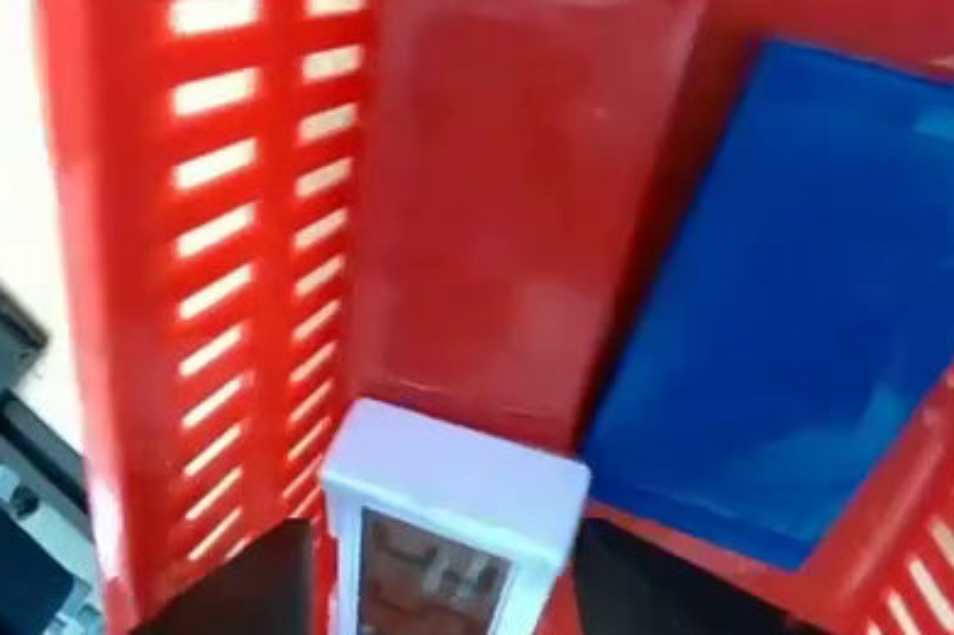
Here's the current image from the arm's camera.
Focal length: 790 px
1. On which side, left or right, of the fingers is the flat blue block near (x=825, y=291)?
right
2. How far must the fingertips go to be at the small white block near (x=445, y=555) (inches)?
0.2
